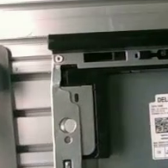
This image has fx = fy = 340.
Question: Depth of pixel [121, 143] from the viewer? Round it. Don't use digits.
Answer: Twenty-two centimetres

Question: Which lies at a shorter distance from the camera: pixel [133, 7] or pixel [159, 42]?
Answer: Pixel [159, 42]

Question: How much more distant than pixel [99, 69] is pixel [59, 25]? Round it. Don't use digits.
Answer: Seventeen centimetres

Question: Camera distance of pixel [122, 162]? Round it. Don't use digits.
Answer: Twenty-two centimetres

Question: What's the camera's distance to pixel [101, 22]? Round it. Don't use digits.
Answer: Thirty-eight centimetres

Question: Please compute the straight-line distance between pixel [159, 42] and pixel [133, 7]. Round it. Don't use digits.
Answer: Eighteen centimetres

